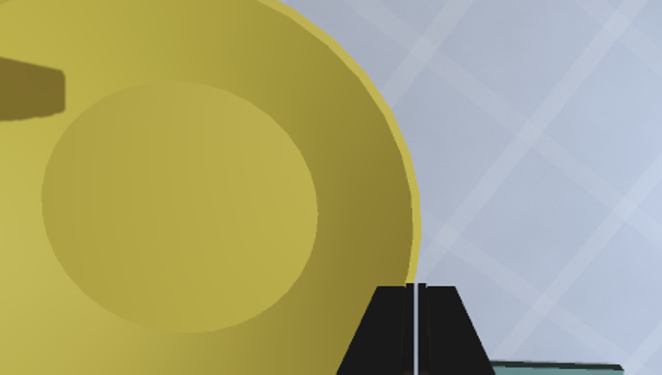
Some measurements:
Tell me the distance from the viewpoint to the plate at (143, 207).
=> 22.1 centimetres
Please tell me the depth of the point at (617, 279) as seen from the camera.
=> 22.3 centimetres
How far from the camera would you say the point at (491, 139) is?
=> 21.0 centimetres
Find the distance between the plate at (143, 207) and the point at (539, 5).
=> 16.4 centimetres
Estimate the real-world distance between the point at (205, 179) and the point at (495, 9).
=> 12.4 centimetres
Tell me how far into the scene the point at (495, 9) sits, measured from the camera.
=> 19.6 centimetres
What's the depth to the point at (358, 249)?
=> 21.2 centimetres
Depth reading at the point at (539, 5)?
=> 19.4 centimetres
